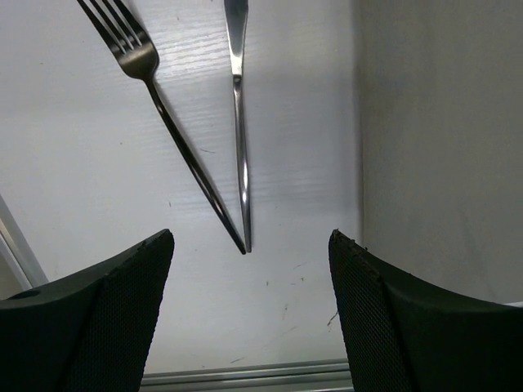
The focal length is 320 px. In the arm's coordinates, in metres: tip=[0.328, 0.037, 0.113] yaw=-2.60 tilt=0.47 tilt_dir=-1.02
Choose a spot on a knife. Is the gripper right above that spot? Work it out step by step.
Knife: at (239, 122)
Going straight down, the gripper lands at: (255, 166)
Offset right in the image ≈ -0.010 m
Offset up in the image ≈ 0.033 m
Image right, in the arm's axes = (cos(yaw), sin(yaw)) = (cos(-2.60), sin(-2.60)) = (-0.857, -0.516)
Image up, in the arm's axes = (-sin(yaw), cos(yaw)) = (0.516, -0.857)
Move = offset right × image right + offset up × image up = -0.010 × (-0.857, -0.516) + 0.033 × (0.516, -0.857) = (0.026, -0.023) m
New position = tip + move = (0.328, 0.037) + (0.026, -0.023) = (0.354, 0.014) m
Length of the move = √(0.026² + (-0.023)²) = 0.035 m
Lined up (within 0.02 m)? 0.035 ≥ 0.02, so no
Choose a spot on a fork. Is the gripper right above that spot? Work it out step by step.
Fork: at (161, 107)
Going straight down, the gripper lands at: (255, 166)
Offset right in the image ≈ -0.064 m
Offset up in the image ≈ 0.044 m
Image right, in the arm's axes = (cos(yaw), sin(yaw)) = (cos(-2.60), sin(-2.60)) = (-0.857, -0.516)
Image up, in the arm's axes = (-sin(yaw), cos(yaw)) = (0.516, -0.857)
Move = offset right × image right + offset up × image up = -0.064 × (-0.857, -0.516) + 0.044 × (0.516, -0.857) = (0.078, -0.005) m
New position = tip + move = (0.328, 0.037) + (0.078, -0.005) = (0.406, 0.032) m
Length of the move = √(0.078² + (-0.005)²) = 0.078 m
Lined up (within 0.02 m)? 0.078 ≥ 0.02, so no
